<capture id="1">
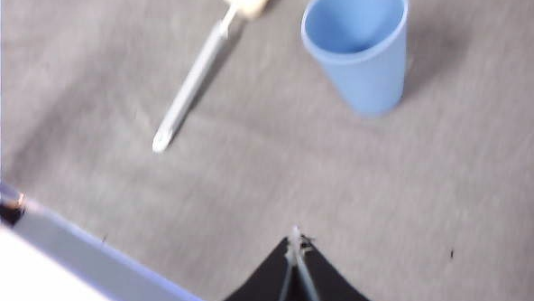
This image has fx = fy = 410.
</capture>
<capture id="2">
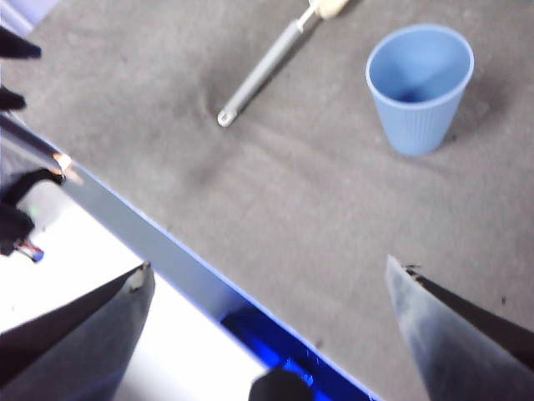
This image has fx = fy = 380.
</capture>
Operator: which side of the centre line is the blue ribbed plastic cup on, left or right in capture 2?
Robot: right
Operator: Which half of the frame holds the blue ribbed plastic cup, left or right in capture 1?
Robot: right
